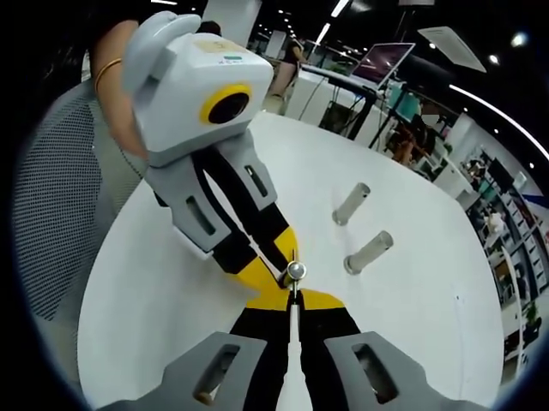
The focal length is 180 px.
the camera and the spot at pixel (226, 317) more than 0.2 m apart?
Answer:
no
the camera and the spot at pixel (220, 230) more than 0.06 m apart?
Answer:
yes
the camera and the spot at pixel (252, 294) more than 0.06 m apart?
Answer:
yes
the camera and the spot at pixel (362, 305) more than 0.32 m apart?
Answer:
no
